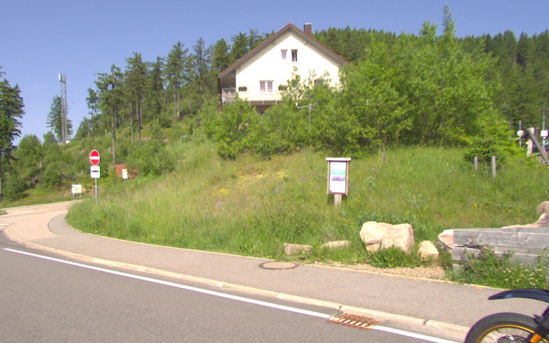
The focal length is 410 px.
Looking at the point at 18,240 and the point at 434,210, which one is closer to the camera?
the point at 434,210

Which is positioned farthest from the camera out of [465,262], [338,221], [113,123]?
[113,123]

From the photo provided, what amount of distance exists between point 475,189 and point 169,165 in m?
19.1

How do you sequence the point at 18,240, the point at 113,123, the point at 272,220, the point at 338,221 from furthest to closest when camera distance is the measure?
1. the point at 113,123
2. the point at 18,240
3. the point at 338,221
4. the point at 272,220

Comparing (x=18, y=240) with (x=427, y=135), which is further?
(x=427, y=135)

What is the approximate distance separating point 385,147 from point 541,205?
7.41m

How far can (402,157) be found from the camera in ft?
50.5

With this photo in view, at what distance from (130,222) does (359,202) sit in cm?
658

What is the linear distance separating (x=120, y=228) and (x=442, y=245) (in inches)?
363

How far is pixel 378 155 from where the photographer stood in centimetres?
1661

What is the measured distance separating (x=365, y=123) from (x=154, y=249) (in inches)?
427

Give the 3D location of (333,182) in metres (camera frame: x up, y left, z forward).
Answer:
(-0.35, -1.87, 13.56)

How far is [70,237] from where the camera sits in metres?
12.7

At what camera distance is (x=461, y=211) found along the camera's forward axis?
9919 mm

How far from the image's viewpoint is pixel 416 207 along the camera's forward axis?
10.4m

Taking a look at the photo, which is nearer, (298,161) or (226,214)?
(226,214)

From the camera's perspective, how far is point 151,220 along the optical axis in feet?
41.4

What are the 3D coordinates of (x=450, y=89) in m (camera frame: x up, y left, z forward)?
(2.82, -6.23, 15.70)

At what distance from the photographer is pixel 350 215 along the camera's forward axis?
10.4m

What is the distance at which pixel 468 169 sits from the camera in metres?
12.5

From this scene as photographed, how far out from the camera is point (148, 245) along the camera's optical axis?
10.7 metres

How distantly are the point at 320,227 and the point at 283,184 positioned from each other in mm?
4756

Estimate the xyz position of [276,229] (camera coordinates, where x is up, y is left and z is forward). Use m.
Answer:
(-1.27, -0.03, 9.38)
